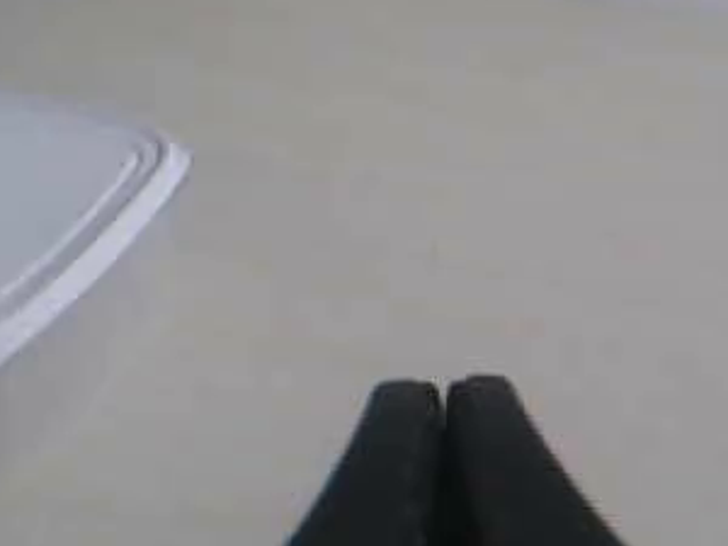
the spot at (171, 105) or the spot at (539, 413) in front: the spot at (539, 413)
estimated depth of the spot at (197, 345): 44.3 cm
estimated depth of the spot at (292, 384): 42.7 cm
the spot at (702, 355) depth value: 44.3 cm
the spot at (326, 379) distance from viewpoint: 43.0 cm
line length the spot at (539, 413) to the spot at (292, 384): 8.7 cm
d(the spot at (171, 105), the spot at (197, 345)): 18.2 cm
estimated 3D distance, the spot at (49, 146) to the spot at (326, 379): 12.9 cm
